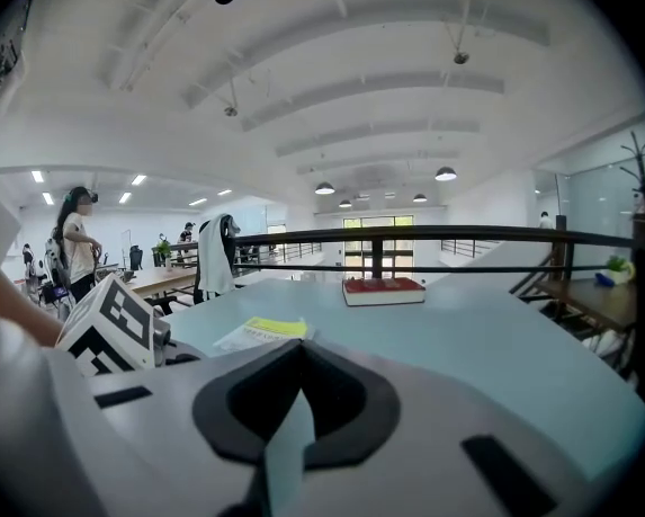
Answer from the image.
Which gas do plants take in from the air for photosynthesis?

Plants take in carbon dioxide for photosynthesis.

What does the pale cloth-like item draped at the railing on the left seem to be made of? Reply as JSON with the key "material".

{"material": "fabric"}

How far into the scene is the point at x=215, y=157, counting from the camera? Roughly is fine. Tell me briefly.

Approximately 2775 mm.

Can you tell how far the book at x=260, y=333 is from the camera? Roughly is fine. Tell me briefly.

The book at x=260, y=333 sits about 369 mm away.

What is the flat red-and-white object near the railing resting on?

The pale blue table

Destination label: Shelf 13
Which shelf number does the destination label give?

The label gives shelf number 13.

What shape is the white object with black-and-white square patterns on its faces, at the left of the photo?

It is shaped like a cube.

Find the depth of the point at x=286, y=288. Roughly is fine. Tell me briefly.

It's roughly 769 mm from the lens.

